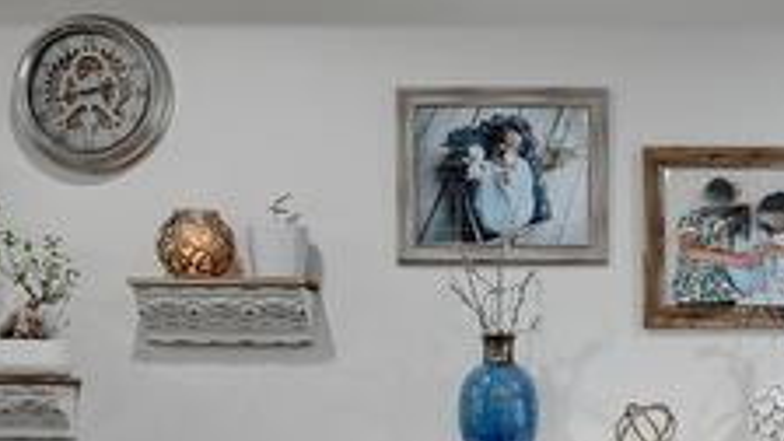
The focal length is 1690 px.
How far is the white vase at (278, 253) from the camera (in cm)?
472.3
